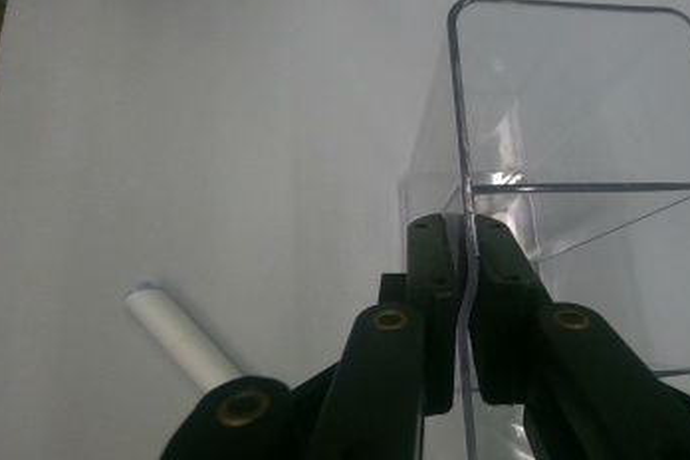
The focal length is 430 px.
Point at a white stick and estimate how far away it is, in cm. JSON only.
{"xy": [155, 310], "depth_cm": 16.0}
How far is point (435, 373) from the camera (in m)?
0.072
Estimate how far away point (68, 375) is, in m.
0.161
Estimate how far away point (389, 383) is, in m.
0.057
